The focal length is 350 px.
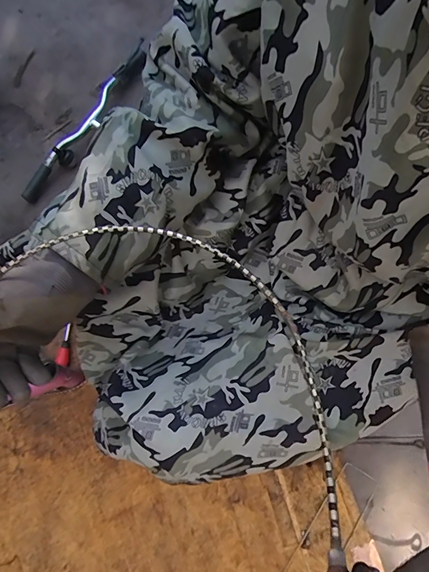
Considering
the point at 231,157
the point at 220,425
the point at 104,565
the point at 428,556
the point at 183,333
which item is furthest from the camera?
the point at 104,565

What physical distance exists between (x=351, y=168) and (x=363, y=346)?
19.3 cm

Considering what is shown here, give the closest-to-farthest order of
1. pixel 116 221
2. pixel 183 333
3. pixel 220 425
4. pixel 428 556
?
pixel 428 556 < pixel 116 221 < pixel 220 425 < pixel 183 333

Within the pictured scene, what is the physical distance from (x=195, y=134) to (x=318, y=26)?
0.138m

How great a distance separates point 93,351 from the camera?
1.430ft

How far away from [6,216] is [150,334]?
2.244ft

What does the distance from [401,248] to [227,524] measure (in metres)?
0.744

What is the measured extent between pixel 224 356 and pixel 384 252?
0.201 metres

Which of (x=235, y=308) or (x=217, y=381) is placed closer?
(x=217, y=381)

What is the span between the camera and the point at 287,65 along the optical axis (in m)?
0.264

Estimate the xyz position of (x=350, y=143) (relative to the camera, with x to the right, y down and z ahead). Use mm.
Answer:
(105, -111, 274)

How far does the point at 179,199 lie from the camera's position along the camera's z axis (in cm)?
35.8

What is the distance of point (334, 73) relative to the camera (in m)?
0.239

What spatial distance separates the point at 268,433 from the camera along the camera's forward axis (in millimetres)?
365

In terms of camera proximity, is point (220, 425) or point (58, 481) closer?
point (220, 425)

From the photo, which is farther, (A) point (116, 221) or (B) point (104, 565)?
(B) point (104, 565)

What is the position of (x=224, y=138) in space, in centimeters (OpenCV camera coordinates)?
(1.0, -14.9, 35.7)

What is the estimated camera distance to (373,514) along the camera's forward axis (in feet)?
2.572

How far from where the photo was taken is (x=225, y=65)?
0.327 m

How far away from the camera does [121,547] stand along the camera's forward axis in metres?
0.754

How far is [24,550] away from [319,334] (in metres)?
0.800

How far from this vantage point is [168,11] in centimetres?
114.0

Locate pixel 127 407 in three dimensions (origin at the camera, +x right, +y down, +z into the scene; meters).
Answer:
(-0.093, 0.129, 0.376)
